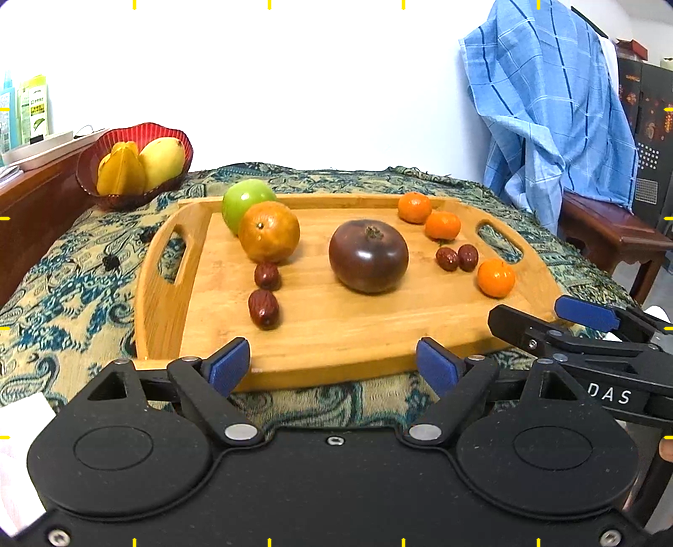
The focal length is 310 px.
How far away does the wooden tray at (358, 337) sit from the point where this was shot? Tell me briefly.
The wooden tray at (358, 337) sits about 21.5 cm away.
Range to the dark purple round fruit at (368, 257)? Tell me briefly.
It's 23.5 cm away.
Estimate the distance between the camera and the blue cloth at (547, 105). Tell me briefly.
55.2 cm or so.
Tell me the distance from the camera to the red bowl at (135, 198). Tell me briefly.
Roughly 39.9 cm.
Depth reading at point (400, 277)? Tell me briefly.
25.1 cm.
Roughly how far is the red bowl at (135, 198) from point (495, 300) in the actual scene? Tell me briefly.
approx 48.8 cm
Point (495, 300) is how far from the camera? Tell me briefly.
Depth: 26.0 cm.
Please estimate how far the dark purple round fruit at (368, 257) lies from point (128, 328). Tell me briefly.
Around 19.6 cm, point to point.
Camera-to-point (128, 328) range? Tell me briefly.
About 20.3 cm from the camera.
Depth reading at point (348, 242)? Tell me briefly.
24.1 cm from the camera.
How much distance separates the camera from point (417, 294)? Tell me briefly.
Roughly 26.0 cm.
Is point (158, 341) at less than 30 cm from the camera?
Yes.
